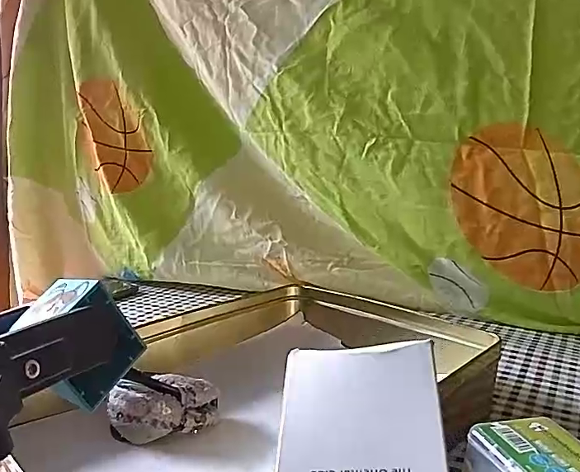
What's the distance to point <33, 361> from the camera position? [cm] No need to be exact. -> The depth is 12 cm.
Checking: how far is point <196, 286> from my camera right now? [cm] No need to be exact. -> The depth is 65 cm.
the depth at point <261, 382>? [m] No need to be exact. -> Looks like 0.34 m.
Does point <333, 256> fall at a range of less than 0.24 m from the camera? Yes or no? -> No
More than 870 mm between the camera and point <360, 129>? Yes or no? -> No
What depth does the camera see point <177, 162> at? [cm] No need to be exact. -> About 62 cm from the camera.
